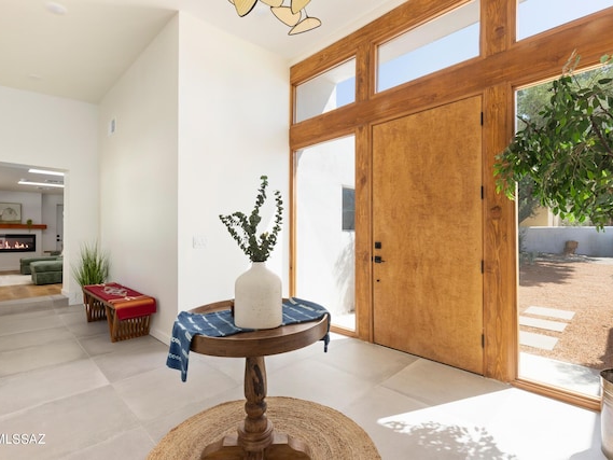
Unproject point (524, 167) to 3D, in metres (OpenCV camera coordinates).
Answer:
(1.45, -0.42, 2.27)

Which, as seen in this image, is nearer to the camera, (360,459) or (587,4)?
(360,459)

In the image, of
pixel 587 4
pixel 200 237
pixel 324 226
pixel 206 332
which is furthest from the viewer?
pixel 324 226

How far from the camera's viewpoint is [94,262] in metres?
4.95

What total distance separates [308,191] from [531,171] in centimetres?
305

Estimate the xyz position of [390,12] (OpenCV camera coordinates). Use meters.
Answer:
(0.85, -2.22, 3.42)

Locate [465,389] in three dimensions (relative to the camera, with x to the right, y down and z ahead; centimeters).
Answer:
(122, 123, 260)

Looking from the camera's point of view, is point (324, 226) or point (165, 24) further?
point (324, 226)

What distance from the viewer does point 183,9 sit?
3.43 m

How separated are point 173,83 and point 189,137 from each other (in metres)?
0.61

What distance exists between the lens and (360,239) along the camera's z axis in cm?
372

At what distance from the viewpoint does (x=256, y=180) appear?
4.16m

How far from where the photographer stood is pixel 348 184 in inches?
212

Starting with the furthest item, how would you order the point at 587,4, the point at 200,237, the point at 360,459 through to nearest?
the point at 200,237, the point at 587,4, the point at 360,459

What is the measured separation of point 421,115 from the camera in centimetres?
320

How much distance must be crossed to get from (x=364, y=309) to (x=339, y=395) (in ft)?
4.24

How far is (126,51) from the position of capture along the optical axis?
4.16 meters

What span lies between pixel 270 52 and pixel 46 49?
2.77 m

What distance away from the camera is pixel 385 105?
3.48 metres

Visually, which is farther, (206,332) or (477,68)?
(477,68)

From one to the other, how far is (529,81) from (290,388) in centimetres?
302

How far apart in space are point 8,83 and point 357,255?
5.67m

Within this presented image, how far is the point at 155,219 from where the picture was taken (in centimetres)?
383
